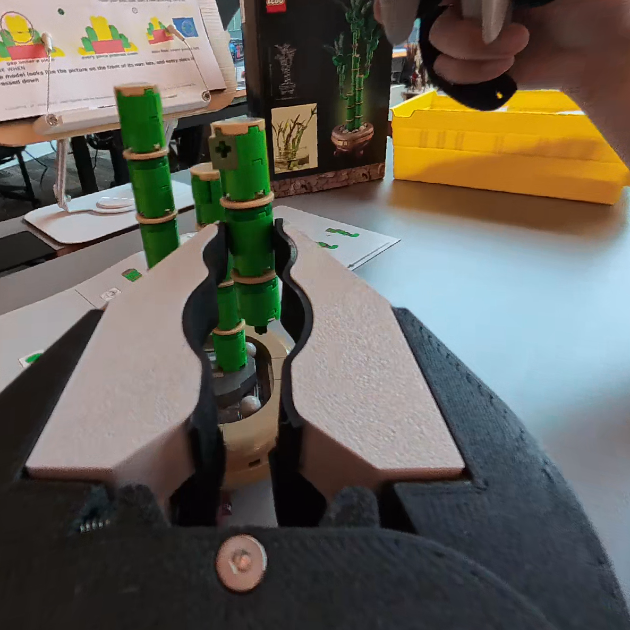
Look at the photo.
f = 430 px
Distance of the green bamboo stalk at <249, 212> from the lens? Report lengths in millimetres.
~131 mm

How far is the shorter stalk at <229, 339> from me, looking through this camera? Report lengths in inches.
~7.9 in

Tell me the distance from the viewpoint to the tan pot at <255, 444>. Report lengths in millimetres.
~183 mm

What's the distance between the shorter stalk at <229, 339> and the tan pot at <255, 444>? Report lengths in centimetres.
~4.8 cm

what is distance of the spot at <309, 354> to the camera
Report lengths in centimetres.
~8.6 cm

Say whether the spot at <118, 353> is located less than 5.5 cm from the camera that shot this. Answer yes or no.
no

